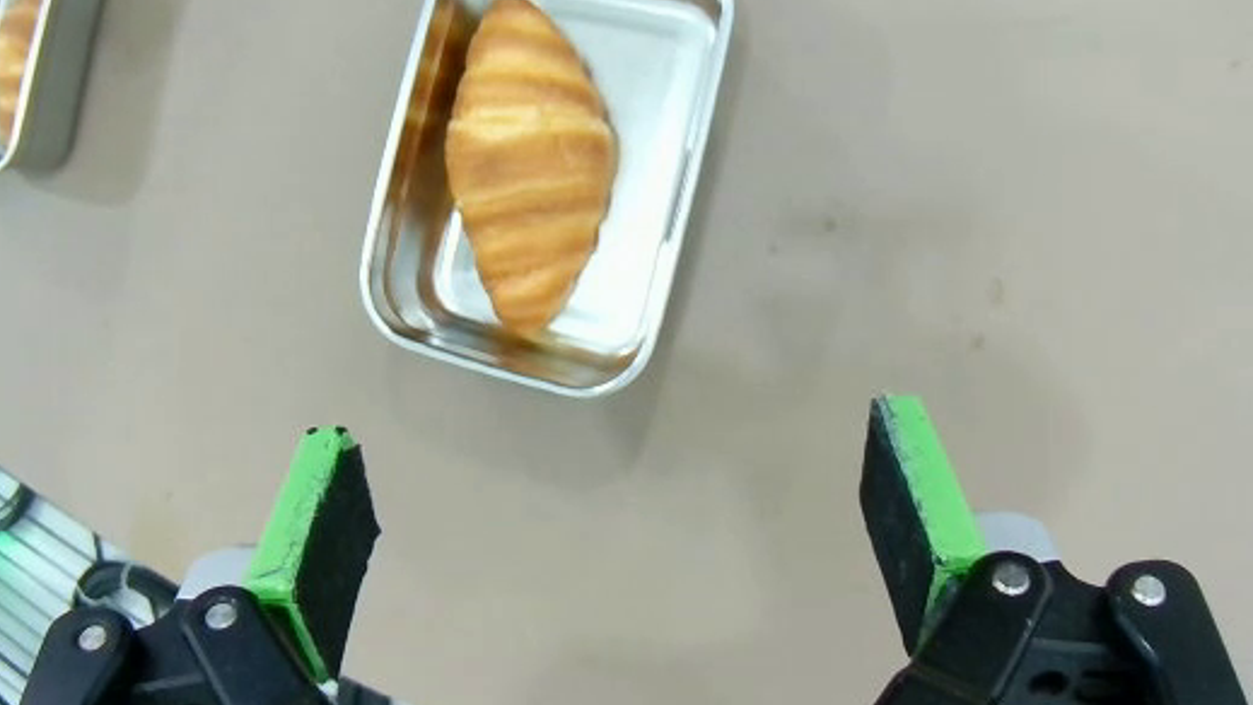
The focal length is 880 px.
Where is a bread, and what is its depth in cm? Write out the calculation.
Position in the image: (532, 141)
Edges: (532, 6), (532, 331)
Size in pixels = 331 − 6 = 325 px
Real size ≈ 14.1 cm
Distance = focal length × real size / size in pixels = 880 × 14.1 / 325 = 38.2 cm
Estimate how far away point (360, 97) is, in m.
0.421
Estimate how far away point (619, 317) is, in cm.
38.3
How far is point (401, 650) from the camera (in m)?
0.404
